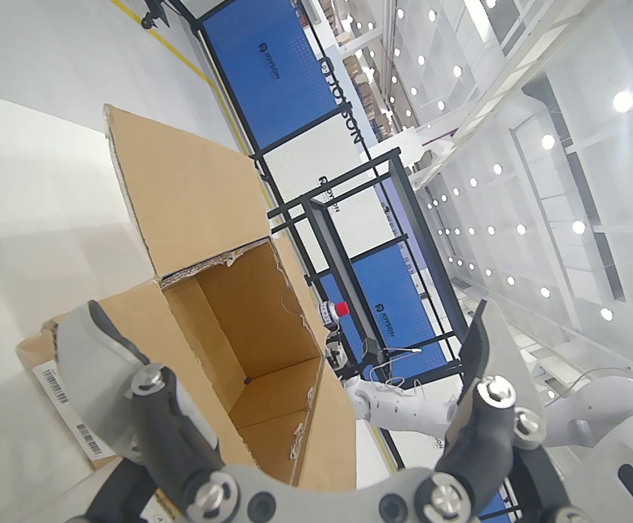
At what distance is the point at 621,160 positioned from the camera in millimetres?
3579

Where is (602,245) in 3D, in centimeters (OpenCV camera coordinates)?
(411.8, -24.6, 414.5)

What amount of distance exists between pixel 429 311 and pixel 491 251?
149.63 inches

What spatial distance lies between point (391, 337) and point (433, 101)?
4832 millimetres

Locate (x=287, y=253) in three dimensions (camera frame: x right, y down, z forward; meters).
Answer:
(-0.052, -0.013, 0.567)

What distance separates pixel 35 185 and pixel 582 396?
91.0 cm

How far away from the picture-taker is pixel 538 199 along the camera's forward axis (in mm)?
4782

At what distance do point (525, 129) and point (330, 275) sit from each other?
3.891m

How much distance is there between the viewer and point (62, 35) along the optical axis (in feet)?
4.892

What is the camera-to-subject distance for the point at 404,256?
127.68 inches

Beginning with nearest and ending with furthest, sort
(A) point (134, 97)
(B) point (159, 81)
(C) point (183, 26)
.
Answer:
(A) point (134, 97)
(B) point (159, 81)
(C) point (183, 26)

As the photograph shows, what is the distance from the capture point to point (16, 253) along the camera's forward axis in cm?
29.4

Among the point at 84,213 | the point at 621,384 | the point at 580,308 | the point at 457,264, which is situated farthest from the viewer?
the point at 457,264

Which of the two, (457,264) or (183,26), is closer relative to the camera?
(183,26)

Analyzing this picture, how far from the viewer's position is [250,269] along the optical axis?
0.530 m

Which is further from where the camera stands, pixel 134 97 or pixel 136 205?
pixel 134 97

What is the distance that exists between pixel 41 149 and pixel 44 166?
0.078 ft

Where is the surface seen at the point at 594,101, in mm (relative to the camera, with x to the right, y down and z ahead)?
(3445, -2009, 3649)

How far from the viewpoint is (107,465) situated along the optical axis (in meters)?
0.262

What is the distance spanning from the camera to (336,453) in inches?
14.91

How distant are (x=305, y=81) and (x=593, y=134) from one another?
3.734 m

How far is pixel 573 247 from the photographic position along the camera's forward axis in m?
4.516

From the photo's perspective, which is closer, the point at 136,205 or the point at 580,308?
the point at 136,205
